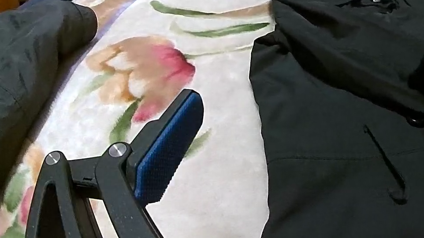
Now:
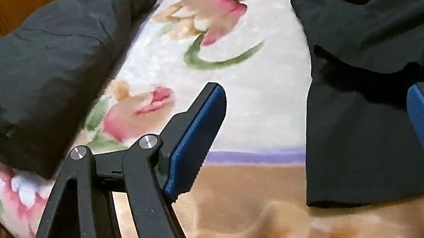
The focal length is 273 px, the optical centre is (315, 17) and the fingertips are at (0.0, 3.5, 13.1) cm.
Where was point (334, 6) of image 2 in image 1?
[305, 94]
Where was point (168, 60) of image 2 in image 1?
[91, 136]
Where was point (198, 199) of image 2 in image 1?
out of view
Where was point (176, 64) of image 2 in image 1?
[99, 145]
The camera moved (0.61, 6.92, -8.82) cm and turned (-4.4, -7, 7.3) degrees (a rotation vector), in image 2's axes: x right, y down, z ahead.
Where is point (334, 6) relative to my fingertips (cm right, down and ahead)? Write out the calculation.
In image 1: (305, 94)
Lens distortion: small
Corrected for the turn = (305, 94) rotated by (4.4, 7, -7.3) degrees = (347, 71)
Shift in y = 71 − 6 = 65 px
Pixels from centre = 71 − 17 = 54 px
Depth = (focal length × move down − pixels from centre × move ahead) / shift = (273 × 6.92 − 54 × (-8.82)) / 65 = (1889.16 − (-476.28)) / 65 = 2365.44 / 65 = 36.4 cm
Right of the camera = (x − centre x) × depth / focal length = (334 − 315) × 36.4 / 273 = 2.5 cm
Down from the camera = (y − centre y) × depth / focal length = (6 − 17) × 36.4 / 273 = -1.5 cm
Offset = (right, down, depth) − fingertips = (2.5, -1.5, 36.4) − (0.0, 3.5, 13.1) = (2.5, -5.0, 23.3) cm
Between the fingers? no
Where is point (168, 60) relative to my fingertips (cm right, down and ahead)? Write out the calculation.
In image 1: (91, 136)
Lens distortion: too large to triangulate
Estimated depth ≈ 28.9 cm
Right of the camera ≈ -17.6 cm
Down from the camera ≈ 5.2 cm
Offset = (right, down, depth) − fingertips = (-17.6, 5.2, 28.9) − (0.0, 3.5, 13.1) = (-17.6, 1.7, 15.8) cm
Between the fingers? no
